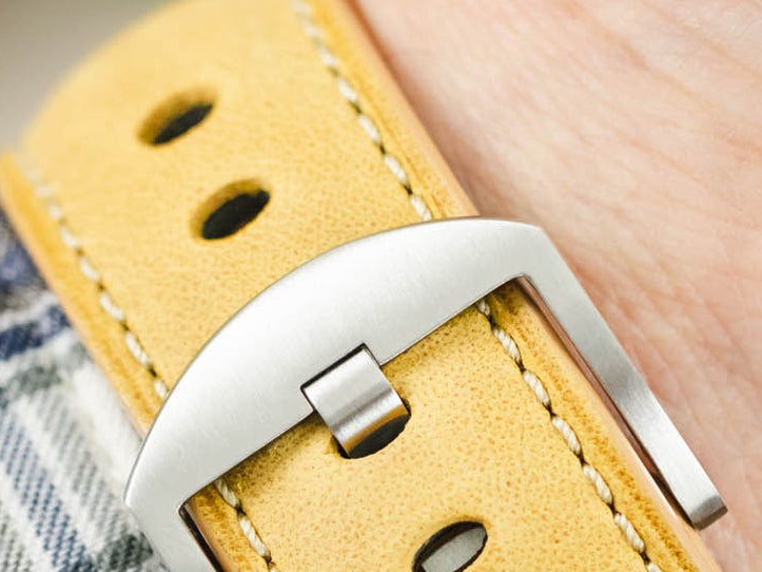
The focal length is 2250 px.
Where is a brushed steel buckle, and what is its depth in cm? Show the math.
Position in the image: (315, 344)
Edges: (145, 530), (569, 271)
Span in the image = √((569 − 145)² + (530 − 271)²) = 497 px
True span ≈ 2.9 cm
Distance from the camera = focal length × true span / span in the image = 2250 × 2.9 / 497 = 13.1 cm
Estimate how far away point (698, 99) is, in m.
0.149
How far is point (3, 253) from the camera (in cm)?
14.2
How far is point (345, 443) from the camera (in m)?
0.131
